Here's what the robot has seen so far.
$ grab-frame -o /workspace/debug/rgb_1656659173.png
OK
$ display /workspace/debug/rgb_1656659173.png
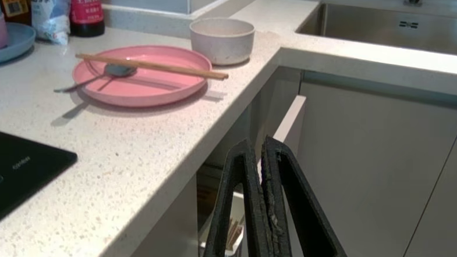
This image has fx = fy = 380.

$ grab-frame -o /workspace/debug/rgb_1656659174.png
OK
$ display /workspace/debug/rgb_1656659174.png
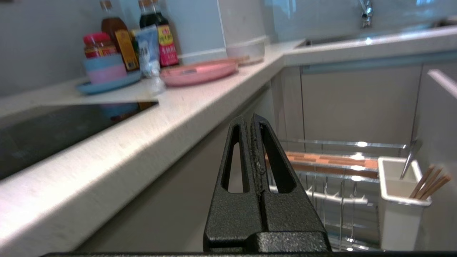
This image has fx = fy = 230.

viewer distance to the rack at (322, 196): 24 inches
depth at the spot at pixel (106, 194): 8 inches
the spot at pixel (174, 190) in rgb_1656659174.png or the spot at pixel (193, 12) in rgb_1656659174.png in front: The spot at pixel (174, 190) in rgb_1656659174.png
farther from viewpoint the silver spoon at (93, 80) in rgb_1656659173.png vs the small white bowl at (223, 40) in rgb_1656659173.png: The small white bowl
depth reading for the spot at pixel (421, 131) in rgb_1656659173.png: 30 inches
